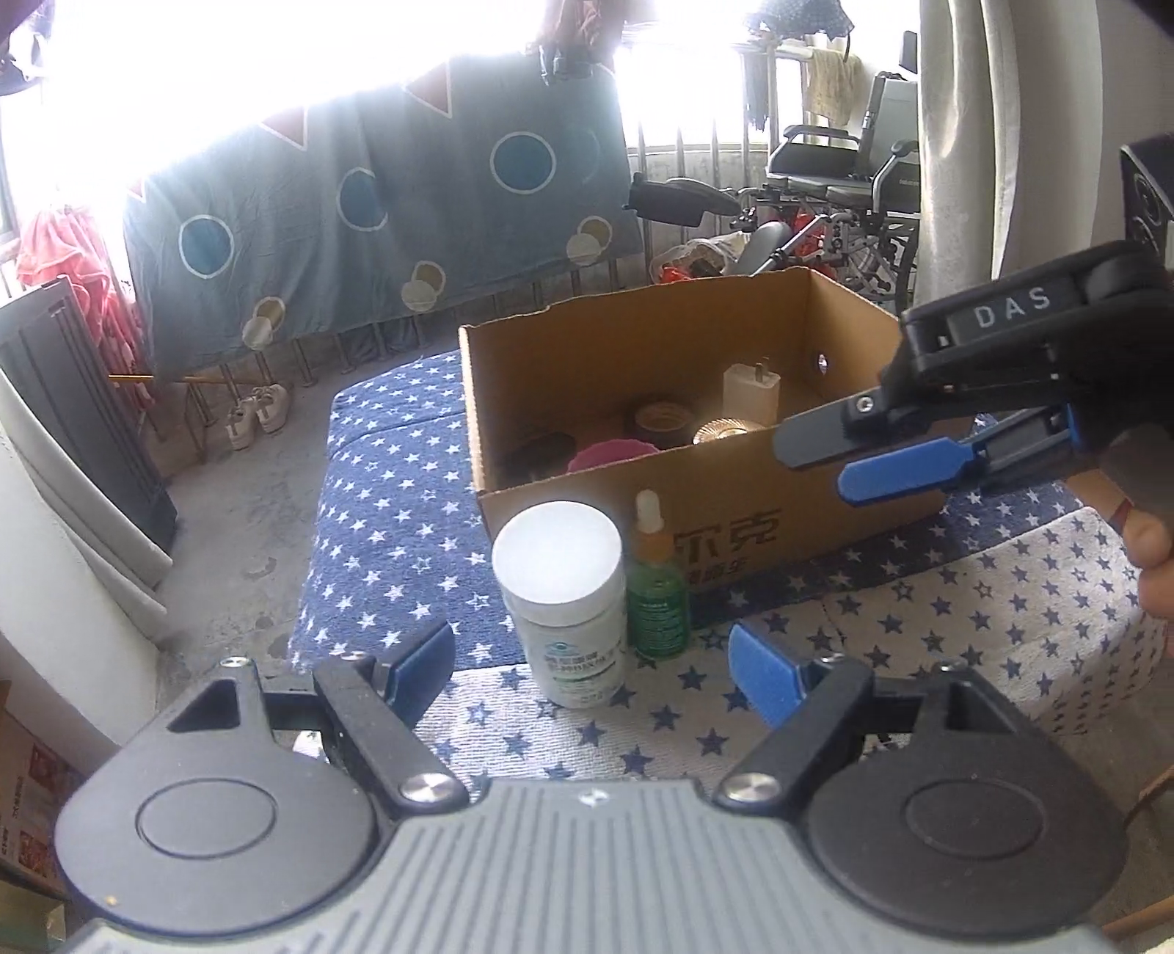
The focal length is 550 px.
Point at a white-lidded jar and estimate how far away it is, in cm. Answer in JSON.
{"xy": [560, 555], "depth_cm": 21.4}
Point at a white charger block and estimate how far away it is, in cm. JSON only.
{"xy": [748, 385], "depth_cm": 41.4}
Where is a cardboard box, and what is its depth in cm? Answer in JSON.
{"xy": [572, 365], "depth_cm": 44.3}
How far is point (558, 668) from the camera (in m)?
0.24
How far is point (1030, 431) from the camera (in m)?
0.15
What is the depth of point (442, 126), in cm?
140.0
